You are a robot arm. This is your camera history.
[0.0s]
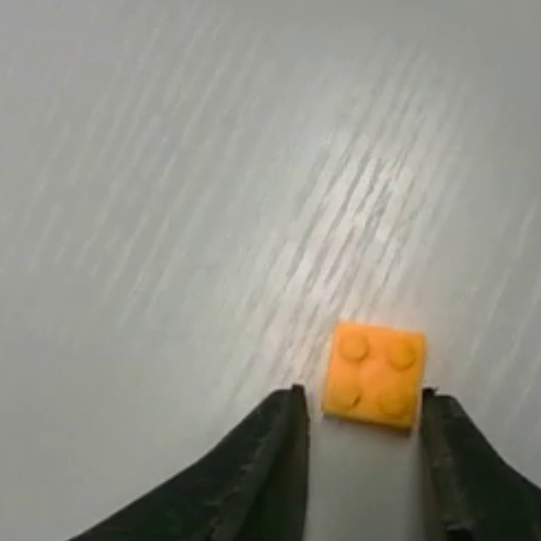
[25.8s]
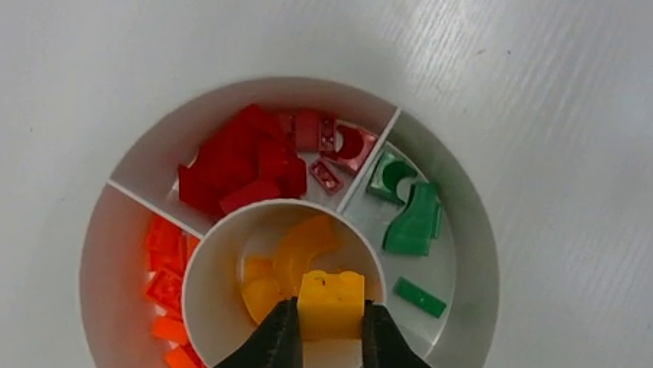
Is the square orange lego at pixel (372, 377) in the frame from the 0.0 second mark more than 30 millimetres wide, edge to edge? No.
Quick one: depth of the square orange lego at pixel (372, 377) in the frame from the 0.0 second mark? I'd say 150 millimetres.
